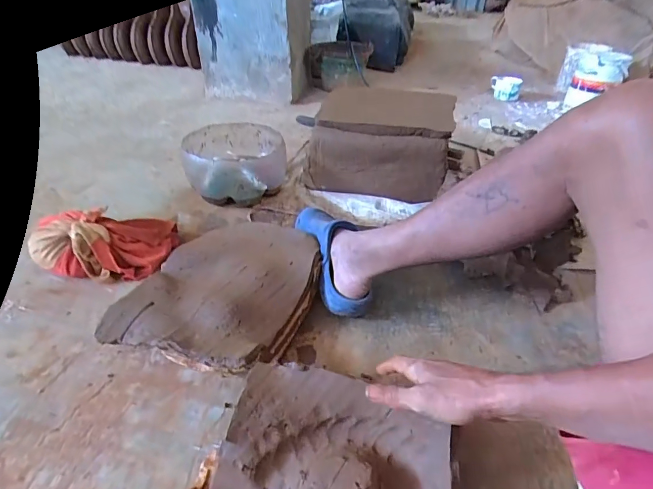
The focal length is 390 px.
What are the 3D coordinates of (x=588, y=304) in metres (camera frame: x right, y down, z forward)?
(0.477, 0.109, 0.715)

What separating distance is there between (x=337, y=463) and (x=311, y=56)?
157.6 cm

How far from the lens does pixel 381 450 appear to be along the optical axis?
0.46 meters

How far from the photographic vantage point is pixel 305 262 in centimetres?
67.5

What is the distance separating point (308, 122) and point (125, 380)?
1.06m

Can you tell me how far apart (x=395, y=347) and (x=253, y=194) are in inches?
18.99

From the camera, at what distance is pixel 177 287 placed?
644mm

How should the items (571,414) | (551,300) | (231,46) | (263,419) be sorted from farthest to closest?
1. (231,46)
2. (551,300)
3. (263,419)
4. (571,414)

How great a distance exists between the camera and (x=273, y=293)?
0.64 meters

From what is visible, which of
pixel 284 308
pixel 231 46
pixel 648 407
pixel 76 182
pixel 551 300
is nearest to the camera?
pixel 648 407

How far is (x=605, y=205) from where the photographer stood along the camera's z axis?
1.282ft

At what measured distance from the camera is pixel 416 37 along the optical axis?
2.36 metres

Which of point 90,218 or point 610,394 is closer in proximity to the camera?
point 610,394

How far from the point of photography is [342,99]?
1.12 m

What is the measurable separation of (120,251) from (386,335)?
513 millimetres

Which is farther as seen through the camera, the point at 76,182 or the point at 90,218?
the point at 76,182

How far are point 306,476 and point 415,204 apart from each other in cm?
64.5

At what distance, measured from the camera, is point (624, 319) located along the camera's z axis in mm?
386

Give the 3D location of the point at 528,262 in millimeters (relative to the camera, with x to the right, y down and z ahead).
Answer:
(369, 33, 716)

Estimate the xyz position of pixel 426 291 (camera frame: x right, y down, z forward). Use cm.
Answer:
(19.1, 8.9, 75.0)

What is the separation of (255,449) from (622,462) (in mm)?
368

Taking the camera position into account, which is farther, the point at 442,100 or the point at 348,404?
the point at 442,100

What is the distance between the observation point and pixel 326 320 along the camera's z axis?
0.68 m
